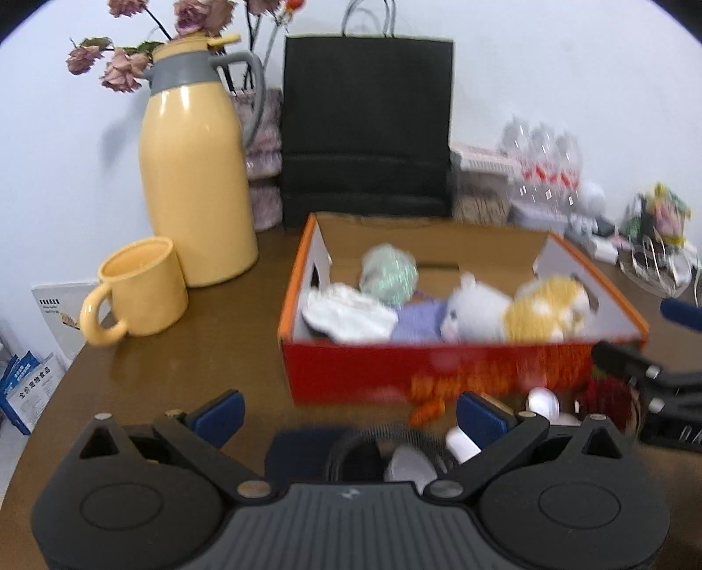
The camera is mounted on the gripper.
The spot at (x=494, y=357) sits 8.3 inches from the camera.
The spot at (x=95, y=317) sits 9.7 inches from the camera.
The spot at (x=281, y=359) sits 11.4 inches from the camera.
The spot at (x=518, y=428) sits 3.3 inches from the camera.
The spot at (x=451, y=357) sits 8.2 inches from the camera.
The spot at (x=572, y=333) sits 9.2 inches from the camera.
